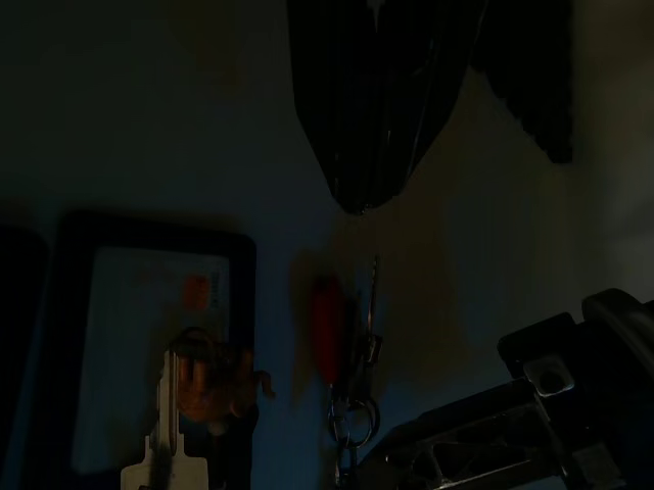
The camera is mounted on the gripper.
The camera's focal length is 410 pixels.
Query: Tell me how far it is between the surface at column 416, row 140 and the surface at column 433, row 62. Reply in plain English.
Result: A straight line from the surface at column 416, row 140 to the surface at column 433, row 62 would be 1.5 cm long.
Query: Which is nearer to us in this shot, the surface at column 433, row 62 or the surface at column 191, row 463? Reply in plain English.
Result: When the surface at column 433, row 62 and the surface at column 191, row 463 are compared by distance to the camera, the closer is the surface at column 433, row 62.
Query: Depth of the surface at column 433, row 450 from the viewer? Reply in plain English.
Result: The camera is separated from the surface at column 433, row 450 by 13.6 cm.
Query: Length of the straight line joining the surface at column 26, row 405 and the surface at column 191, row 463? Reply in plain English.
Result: The straight-line distance between the surface at column 26, row 405 and the surface at column 191, row 463 is 5.3 cm.
